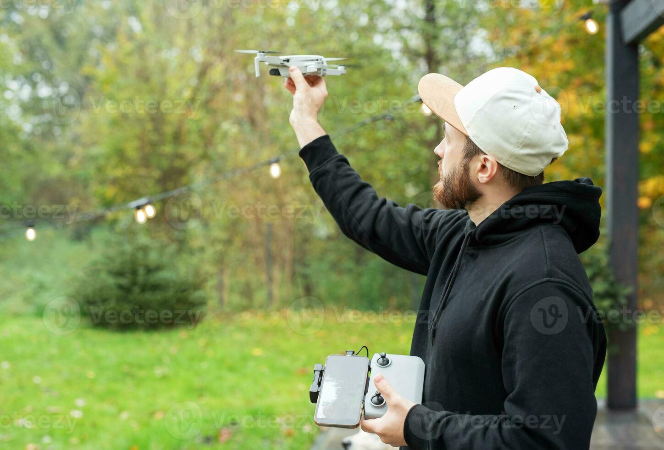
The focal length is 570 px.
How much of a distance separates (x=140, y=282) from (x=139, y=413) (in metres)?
2.65

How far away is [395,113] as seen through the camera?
649cm

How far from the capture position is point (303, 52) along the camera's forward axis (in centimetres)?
709

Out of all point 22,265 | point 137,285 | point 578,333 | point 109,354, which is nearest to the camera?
point 578,333

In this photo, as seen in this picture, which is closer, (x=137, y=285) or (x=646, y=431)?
(x=646, y=431)

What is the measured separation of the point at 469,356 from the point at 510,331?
14cm

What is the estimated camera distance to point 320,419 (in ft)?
3.84

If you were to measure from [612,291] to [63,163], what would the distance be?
14.6 meters

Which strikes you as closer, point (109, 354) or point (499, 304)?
point (499, 304)

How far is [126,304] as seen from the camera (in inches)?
251

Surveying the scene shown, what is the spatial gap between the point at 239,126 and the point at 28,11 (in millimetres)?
9256

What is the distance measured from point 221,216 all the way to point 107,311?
294cm

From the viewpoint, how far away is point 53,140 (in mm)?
15305

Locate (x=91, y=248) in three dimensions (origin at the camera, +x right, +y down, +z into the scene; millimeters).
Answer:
(-5455, 535, 12805)

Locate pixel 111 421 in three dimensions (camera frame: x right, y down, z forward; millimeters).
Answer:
(-1489, 1322, 3814)

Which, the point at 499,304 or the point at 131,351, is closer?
the point at 499,304

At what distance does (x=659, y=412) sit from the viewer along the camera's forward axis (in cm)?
382

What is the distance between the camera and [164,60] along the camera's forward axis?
8.49 m

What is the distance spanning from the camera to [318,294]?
880 cm

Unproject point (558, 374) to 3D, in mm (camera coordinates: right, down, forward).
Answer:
(390, 257, 973)

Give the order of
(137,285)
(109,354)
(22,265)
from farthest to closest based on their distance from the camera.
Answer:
1. (22,265)
2. (137,285)
3. (109,354)

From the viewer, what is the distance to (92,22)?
13977mm

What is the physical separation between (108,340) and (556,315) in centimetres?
565
